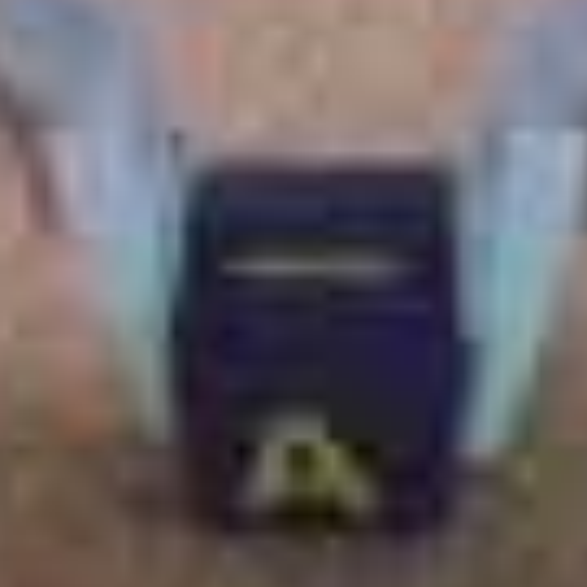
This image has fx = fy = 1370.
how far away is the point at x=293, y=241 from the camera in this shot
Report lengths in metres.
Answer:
Depth: 0.170 m.
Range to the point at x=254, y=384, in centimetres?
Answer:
The camera is 15.9 cm from the point at x=254, y=384.
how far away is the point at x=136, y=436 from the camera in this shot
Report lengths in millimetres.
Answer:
Approximately 189 mm.
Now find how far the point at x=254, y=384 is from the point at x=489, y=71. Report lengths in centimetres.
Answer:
approx 9.6 cm
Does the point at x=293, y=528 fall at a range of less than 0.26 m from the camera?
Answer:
Yes.
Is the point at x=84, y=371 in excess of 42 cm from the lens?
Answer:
No.
